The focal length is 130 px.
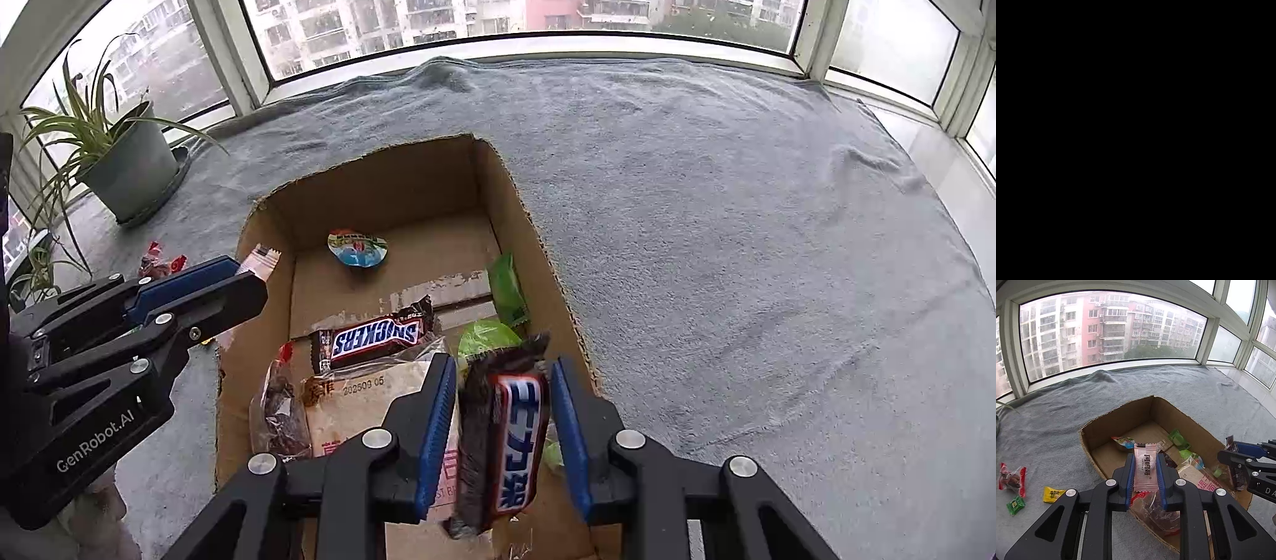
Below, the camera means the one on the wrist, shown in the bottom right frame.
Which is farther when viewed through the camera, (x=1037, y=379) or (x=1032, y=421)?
(x=1037, y=379)

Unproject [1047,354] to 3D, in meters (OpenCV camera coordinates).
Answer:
(-0.289, -0.211, 0.322)

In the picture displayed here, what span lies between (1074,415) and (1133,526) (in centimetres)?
25.9

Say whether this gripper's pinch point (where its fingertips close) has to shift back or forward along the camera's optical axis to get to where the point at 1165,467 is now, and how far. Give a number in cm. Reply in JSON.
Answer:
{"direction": "back", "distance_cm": 3.4}

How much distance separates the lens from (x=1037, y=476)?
0.566 feet

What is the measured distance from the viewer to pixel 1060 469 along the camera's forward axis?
19.3 centimetres

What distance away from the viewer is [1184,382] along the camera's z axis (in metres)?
0.470

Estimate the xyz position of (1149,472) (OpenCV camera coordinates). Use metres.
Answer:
(0.012, 0.048, 0.113)

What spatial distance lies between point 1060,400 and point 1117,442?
0.760 feet

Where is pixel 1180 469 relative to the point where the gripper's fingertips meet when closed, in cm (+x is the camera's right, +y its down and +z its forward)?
(5.4, 3.2, 4.2)

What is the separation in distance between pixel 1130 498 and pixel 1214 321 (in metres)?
0.826

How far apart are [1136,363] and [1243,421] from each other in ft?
1.535

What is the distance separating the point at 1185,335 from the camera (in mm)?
535

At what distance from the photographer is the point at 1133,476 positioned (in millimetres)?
95

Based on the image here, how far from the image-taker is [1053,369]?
0.365 m

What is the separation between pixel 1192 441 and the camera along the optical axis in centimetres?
23.1

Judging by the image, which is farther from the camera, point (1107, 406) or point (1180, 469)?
point (1107, 406)

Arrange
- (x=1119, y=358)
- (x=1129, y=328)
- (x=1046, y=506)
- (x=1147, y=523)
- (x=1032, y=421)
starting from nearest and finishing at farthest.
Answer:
(x=1147, y=523)
(x=1046, y=506)
(x=1032, y=421)
(x=1129, y=328)
(x=1119, y=358)

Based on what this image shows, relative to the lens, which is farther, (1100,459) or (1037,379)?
(1037,379)

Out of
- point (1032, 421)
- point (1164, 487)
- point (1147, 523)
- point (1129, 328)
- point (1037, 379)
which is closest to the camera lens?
point (1164, 487)

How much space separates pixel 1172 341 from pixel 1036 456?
663 mm

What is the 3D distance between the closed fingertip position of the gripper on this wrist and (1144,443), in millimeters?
119

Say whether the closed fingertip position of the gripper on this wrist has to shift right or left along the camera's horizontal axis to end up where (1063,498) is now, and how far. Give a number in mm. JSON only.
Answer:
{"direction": "left", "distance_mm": 53}

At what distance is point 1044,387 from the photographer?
34.6cm

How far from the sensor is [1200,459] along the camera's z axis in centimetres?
21.4

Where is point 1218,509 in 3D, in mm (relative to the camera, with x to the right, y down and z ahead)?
(42, 48, 48)

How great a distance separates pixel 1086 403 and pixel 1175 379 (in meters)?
0.336
